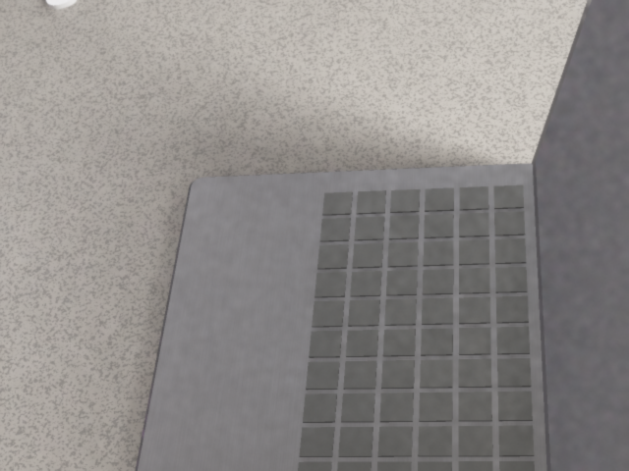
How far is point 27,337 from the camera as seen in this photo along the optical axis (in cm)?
66.9

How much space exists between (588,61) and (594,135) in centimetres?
4.7

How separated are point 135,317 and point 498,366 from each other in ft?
0.666

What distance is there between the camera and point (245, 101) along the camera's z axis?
2.502ft

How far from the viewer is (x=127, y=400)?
2.073ft

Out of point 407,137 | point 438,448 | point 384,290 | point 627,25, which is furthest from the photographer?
point 407,137

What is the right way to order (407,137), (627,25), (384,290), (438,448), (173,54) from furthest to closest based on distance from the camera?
1. (173,54)
2. (407,137)
3. (384,290)
4. (438,448)
5. (627,25)

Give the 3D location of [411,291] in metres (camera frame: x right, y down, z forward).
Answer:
(0.051, 0.030, 0.633)

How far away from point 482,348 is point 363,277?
7.8cm

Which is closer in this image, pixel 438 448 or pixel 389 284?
pixel 438 448

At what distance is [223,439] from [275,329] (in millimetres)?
68

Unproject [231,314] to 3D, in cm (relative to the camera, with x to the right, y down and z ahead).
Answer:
(-4.4, 4.2, 64.2)

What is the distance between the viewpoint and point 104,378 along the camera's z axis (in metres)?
0.643

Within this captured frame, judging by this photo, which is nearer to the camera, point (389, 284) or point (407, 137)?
point (389, 284)

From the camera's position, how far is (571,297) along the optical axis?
548 mm

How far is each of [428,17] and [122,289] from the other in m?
0.273

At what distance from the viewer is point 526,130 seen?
2.334 feet

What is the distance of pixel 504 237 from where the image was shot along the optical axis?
2.125 feet

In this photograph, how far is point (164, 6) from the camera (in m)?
0.835

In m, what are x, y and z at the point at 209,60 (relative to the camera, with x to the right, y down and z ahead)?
(-0.069, -0.115, 0.793)

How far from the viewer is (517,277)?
2.063ft

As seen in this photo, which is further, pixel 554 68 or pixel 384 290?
pixel 554 68

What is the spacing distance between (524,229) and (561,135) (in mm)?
63
